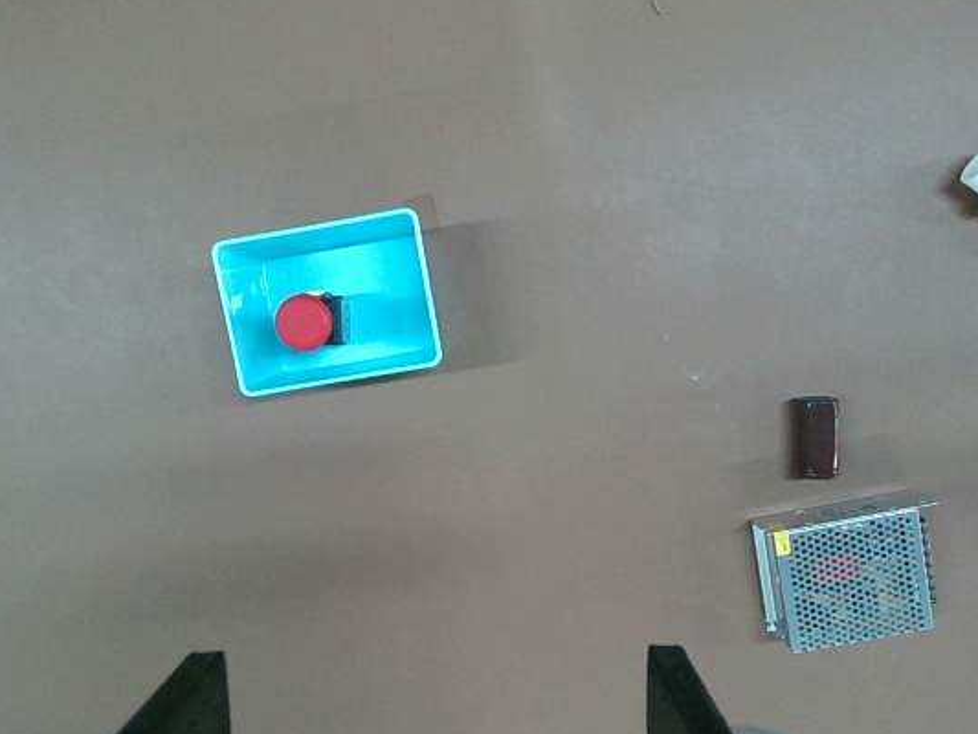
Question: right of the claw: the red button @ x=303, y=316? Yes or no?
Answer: no

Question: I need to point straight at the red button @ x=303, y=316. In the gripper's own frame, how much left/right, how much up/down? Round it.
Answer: 11 cm to the left and 9 cm up

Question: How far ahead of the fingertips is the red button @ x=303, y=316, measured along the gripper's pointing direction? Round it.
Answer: 32 cm

